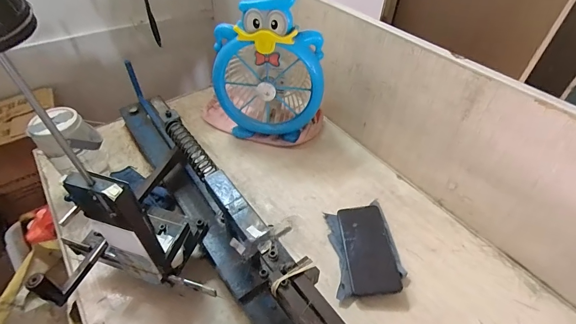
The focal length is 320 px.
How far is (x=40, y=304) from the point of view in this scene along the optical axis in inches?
22.52

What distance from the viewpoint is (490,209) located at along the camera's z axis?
0.551m

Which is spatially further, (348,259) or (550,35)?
(550,35)

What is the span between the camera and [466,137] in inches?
21.11

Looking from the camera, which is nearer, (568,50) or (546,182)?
(546,182)

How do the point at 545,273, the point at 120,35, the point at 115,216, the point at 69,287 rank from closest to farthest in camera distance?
1. the point at 115,216
2. the point at 69,287
3. the point at 545,273
4. the point at 120,35

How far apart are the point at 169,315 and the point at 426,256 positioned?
1.416 ft

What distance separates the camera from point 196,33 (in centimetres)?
117.8

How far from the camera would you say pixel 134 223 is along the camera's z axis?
0.350 m

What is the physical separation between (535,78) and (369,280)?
2.207m

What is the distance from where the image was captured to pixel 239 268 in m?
0.487

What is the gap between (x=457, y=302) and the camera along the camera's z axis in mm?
513

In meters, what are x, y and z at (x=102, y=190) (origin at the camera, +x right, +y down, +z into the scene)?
(-0.178, 0.027, 0.309)

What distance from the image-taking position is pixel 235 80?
2.515ft

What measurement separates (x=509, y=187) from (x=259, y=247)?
0.408 m

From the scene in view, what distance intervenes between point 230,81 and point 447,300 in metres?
0.615

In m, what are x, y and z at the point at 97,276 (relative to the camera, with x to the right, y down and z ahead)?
(-0.311, 0.187, 0.527)

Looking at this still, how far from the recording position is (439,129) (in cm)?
57.6

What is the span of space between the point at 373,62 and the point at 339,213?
0.997 ft

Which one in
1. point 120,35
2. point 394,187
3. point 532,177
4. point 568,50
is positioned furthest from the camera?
point 568,50

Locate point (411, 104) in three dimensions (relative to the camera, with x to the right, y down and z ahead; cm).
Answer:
(23.1, -10.8, 60.2)

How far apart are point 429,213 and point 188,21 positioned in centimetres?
98.9

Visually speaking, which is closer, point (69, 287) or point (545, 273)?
point (69, 287)
